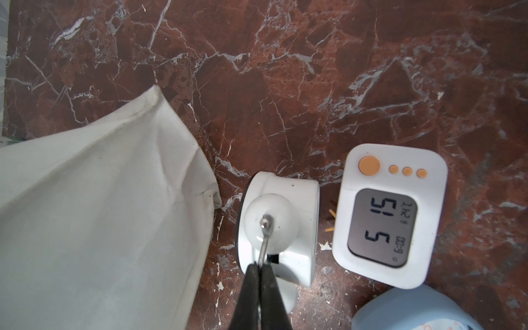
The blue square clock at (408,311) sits 14.3 centimeters from the camera.
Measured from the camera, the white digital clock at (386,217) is 14.7 centimeters away.
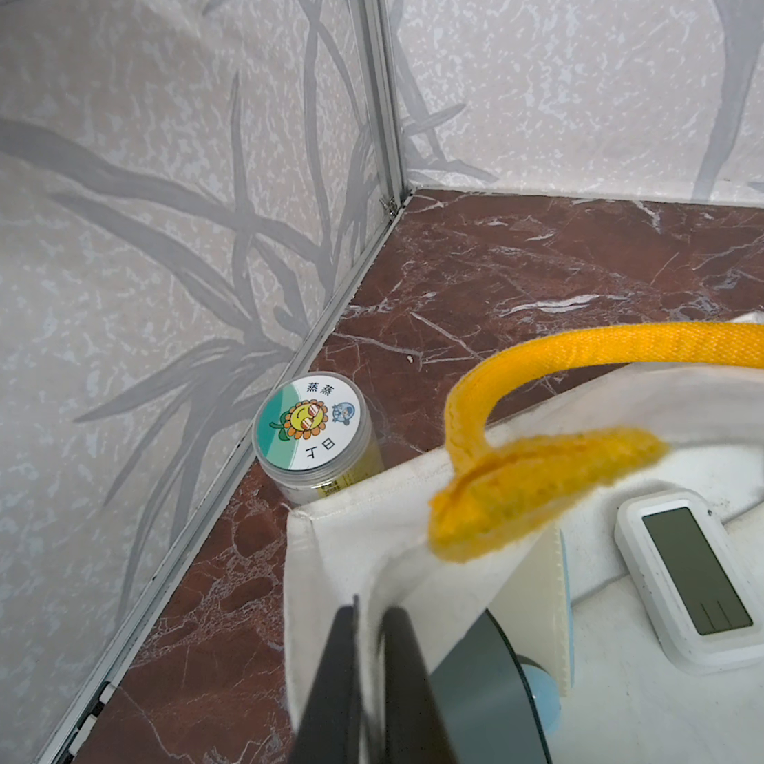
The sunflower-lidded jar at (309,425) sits 31.7 centimeters from the camera.
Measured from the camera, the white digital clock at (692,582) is 26.5 centimeters away.
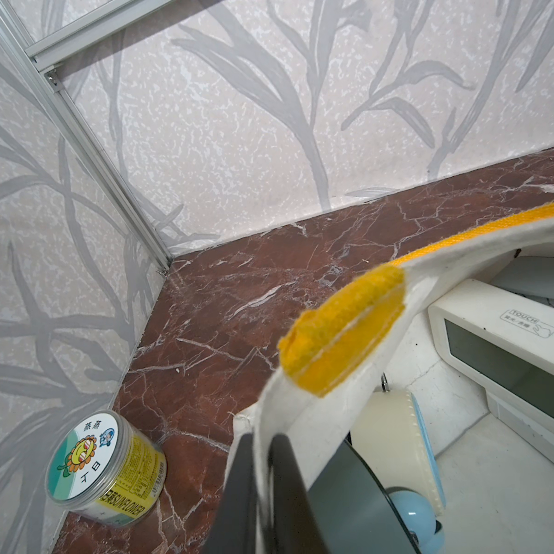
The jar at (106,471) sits 28.5 centimeters from the camera.
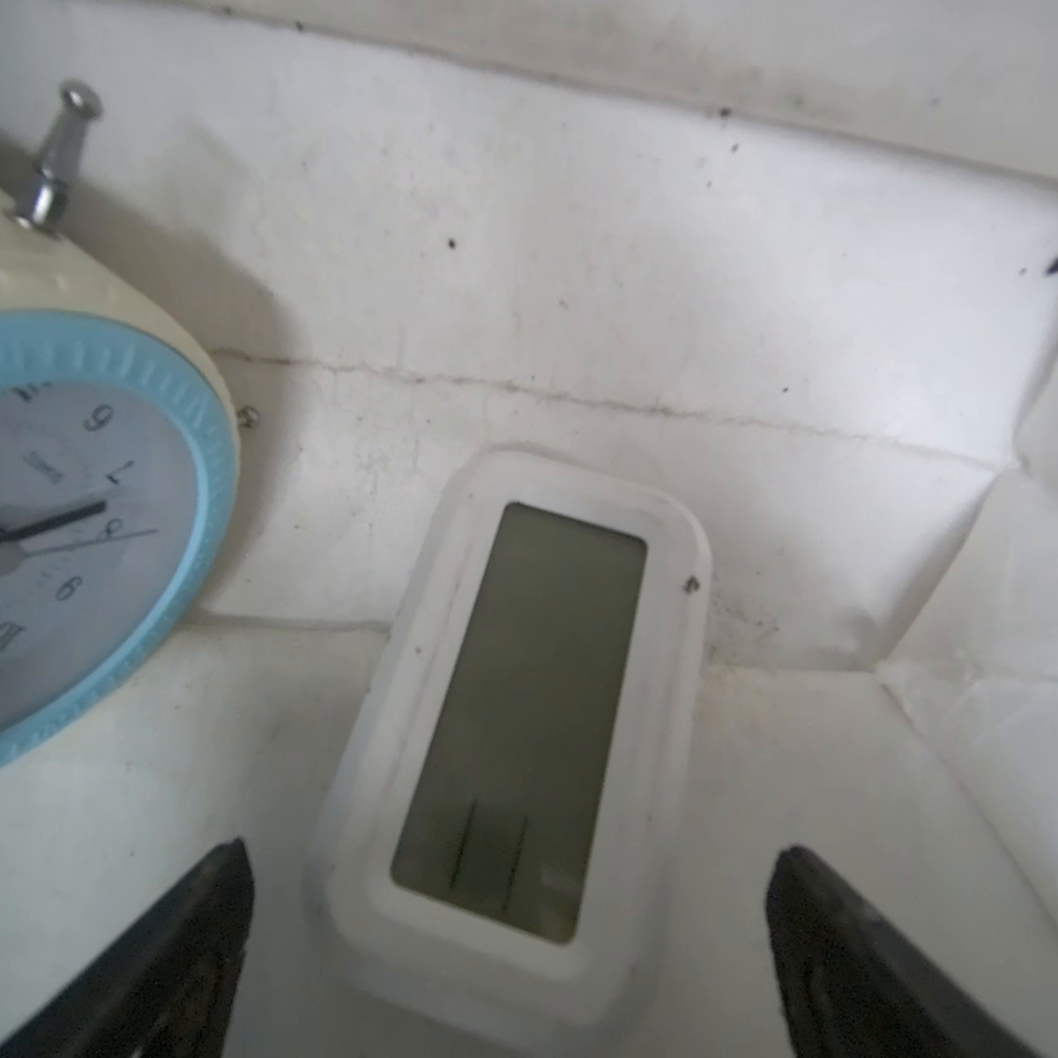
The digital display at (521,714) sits 9.8 centimeters from the camera.
